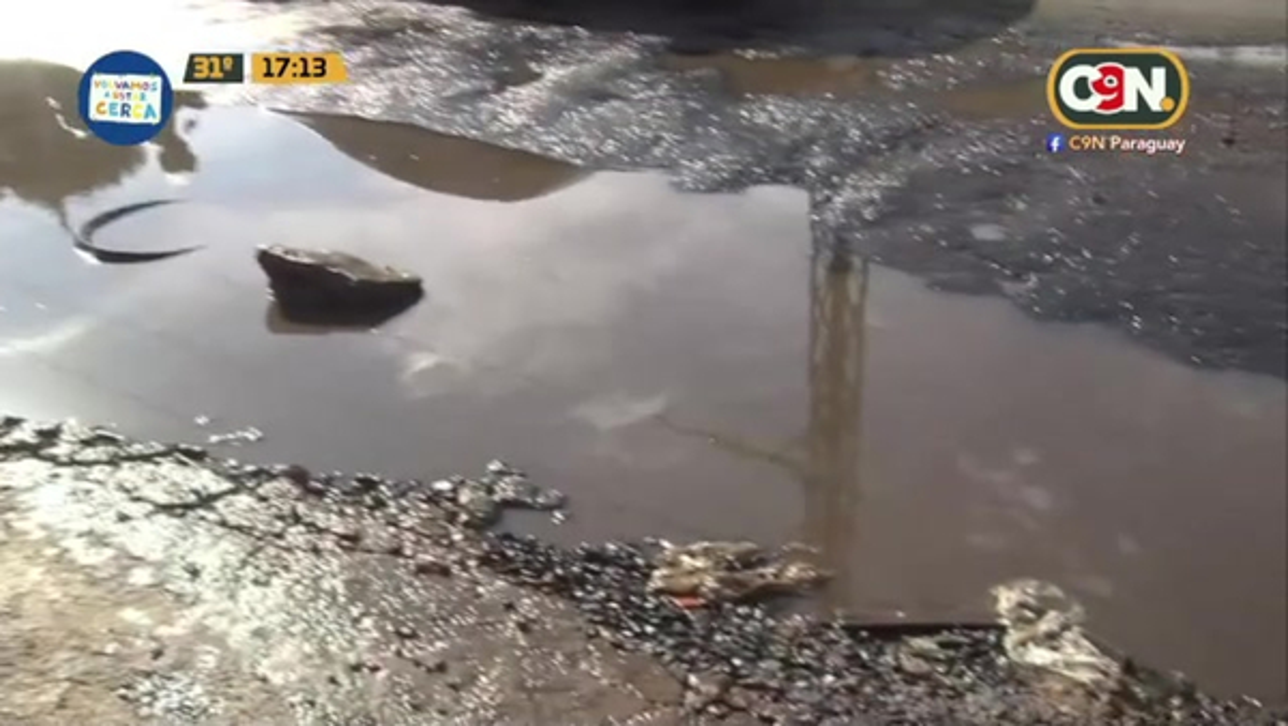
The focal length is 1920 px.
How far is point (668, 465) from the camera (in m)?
2.34
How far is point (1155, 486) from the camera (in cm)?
205.7
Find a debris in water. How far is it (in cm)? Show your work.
Location: (730, 572)
Opposite edges: (651, 574), (827, 574)
Size in the image = 827 - 651 = 176 px
True size: about 20.0 cm
Distance from the camera = focal length * true size / size in the image = 1920 * 20.0 / 176 = 218.2 cm
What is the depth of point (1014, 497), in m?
2.15
